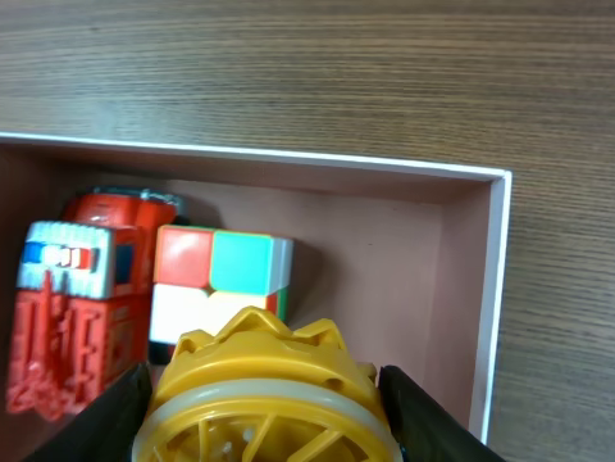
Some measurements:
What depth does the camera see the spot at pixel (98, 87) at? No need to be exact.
23 centimetres, roughly.
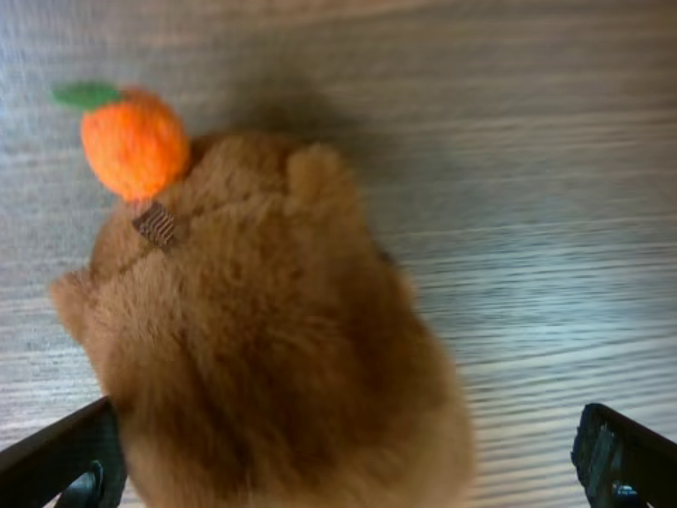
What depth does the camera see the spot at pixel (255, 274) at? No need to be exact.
9 centimetres, roughly.
